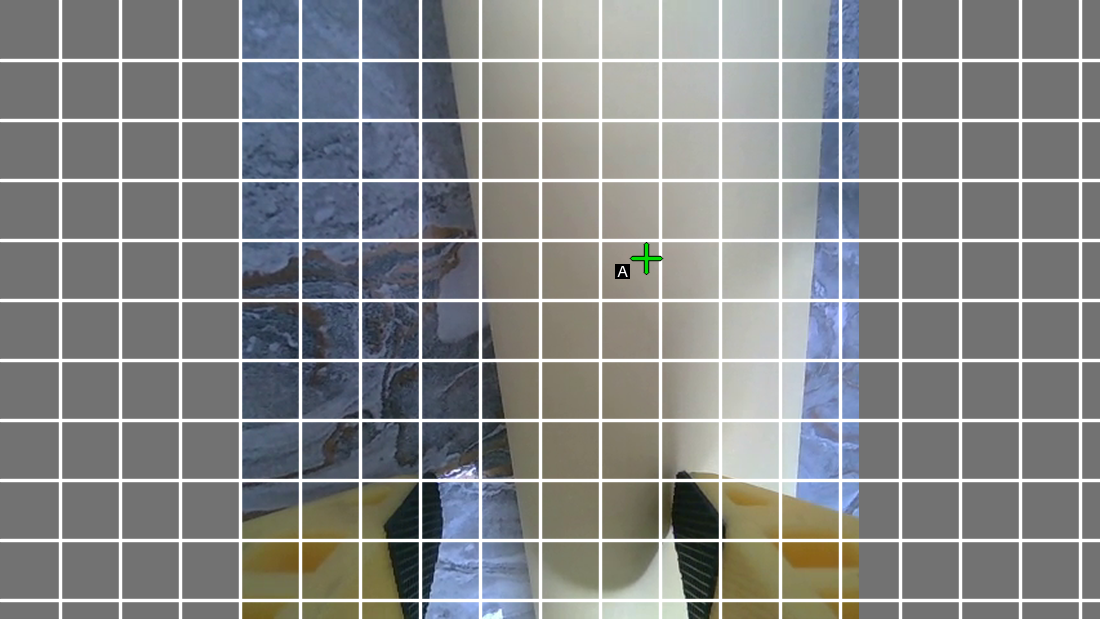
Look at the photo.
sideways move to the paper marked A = 16 millimeters right
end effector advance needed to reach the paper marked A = 16 millimeters
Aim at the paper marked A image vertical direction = up
